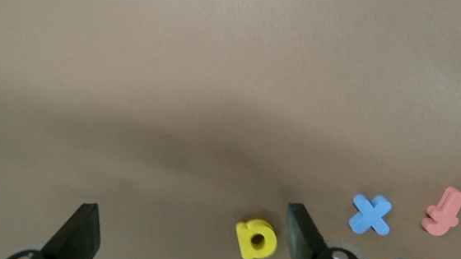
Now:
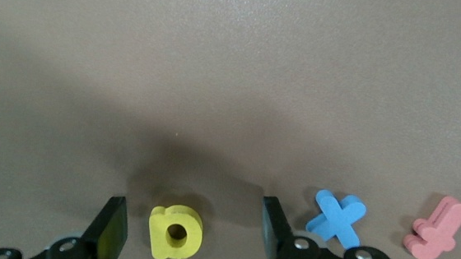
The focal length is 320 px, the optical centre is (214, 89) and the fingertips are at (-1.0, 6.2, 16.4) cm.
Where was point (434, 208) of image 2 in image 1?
[440, 197]
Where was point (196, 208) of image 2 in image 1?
[268, 219]
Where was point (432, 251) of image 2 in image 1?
[442, 228]
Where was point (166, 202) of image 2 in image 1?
[246, 218]
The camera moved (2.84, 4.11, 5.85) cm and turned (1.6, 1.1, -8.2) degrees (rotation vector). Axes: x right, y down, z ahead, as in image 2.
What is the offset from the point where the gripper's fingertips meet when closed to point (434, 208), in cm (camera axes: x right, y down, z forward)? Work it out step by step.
Same point in image 1: (440, 197)
Lens distortion: small
With the camera's turn undone = (440, 197) rotated by (-1.6, -1.1, 8.2) degrees = (415, 236)
Disparity in y = 236 - 208 = 28 px
Pixels from centre = 236 - 89 = 147 px
Depth = (focal length * move down - pixels from centre * move ahead) / disparity = (320 * 4.11 - 147 * 5.85) / 28 = (1315.2 - 859.95) / 28 = 455.25 / 28 = 16.3 cm
Right of the camera ≈ 11.3 cm
Down from the camera ≈ 6.2 cm
From the fingertips = (right, down, depth) - fingertips = (11.3, 6.2, 16.3) - (-1.0, 6.2, 16.4) = (12.3, 0.0, -0.1) cm
Would closing now pinch that exact spot? no
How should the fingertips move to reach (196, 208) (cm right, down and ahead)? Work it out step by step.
Same point in image 1: (268, 219)
Lens distortion: small
With the camera's turn undone = (268, 219) rotated by (-1.6, -1.1, 8.2) degrees = (242, 235)
Disparity in x = 242 - 196 = 46 px
Pixels from centre = 242 - 214 = 28 px
Depth = (focal length * move right - pixels from centre * move ahead) / disparity = (320 * 2.84 - 28 * 5.85) / 46 = (908.8 - 163.8) / 46 = 745 / 46 = 16.2 cm
Right of the camera = (x - centre x) * depth / focal length = (196 - 214) * 16.2 / 320 = -0.9 cm
Down from the camera = (y - centre y) * depth / focal length = (208 - 89) * 16.2 / 320 = 6.0 cm
From the fingertips = (right, down, depth) - fingertips = (-0.9, 6.0, 16.2) - (-1.0, 6.2, 16.4) = (0.1, -0.2, -0.2) cm
Would closing now pinch that exact spot? yes
